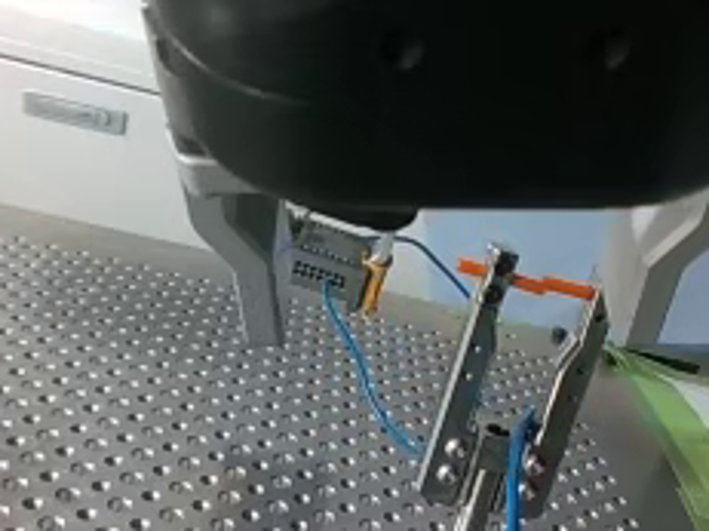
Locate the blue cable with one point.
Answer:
(366, 388)

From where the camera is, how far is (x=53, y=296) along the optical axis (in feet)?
1.773

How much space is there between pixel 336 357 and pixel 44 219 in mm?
250

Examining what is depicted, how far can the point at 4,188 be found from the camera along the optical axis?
3.679 feet

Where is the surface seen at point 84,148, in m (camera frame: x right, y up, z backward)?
(-0.316, 0.137, -1.107)

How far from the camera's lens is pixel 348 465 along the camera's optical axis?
440 mm

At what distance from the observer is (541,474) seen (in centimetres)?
21.7

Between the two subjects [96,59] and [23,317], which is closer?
[23,317]

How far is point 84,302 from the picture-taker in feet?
1.776

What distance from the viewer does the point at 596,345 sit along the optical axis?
209mm

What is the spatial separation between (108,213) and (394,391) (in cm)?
69.6

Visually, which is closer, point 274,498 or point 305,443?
point 274,498

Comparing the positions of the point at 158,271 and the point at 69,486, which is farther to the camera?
the point at 158,271

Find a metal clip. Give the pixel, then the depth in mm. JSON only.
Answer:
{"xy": [474, 375], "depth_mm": 211}

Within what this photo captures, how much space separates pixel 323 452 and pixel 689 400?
0.305m

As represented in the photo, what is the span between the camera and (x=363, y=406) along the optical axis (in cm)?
49.8

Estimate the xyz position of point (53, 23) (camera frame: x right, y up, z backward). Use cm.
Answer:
(-33.7, 27.2, -106.6)

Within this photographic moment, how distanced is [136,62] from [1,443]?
76.6 cm

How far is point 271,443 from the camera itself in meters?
0.436
